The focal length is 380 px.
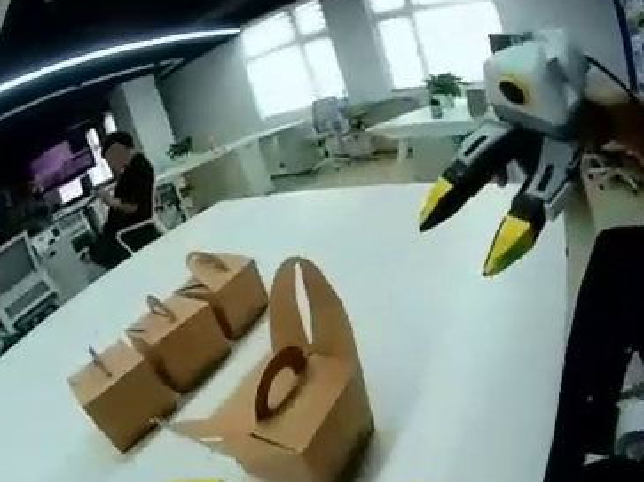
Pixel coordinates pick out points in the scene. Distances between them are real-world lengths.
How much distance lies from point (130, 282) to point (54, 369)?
35.1 centimetres

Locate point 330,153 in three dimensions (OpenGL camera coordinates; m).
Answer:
(0.126, 1.173, -4.896)

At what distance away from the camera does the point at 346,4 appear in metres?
4.187

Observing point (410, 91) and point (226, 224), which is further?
point (410, 91)

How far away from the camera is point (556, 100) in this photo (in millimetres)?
222

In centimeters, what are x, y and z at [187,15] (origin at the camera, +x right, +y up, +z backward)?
(-153.2, 287.1, -377.9)

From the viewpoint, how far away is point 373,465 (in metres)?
0.283

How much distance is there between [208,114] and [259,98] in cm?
104.1

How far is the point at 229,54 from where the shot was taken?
5241 millimetres

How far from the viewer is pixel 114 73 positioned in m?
4.710

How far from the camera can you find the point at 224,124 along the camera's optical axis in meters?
5.794

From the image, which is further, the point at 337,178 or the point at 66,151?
the point at 337,178

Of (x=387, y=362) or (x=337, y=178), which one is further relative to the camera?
(x=337, y=178)

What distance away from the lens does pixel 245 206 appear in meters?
1.251

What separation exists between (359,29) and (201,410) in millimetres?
4948

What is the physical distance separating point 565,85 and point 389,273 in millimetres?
415

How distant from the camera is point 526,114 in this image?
0.253 metres
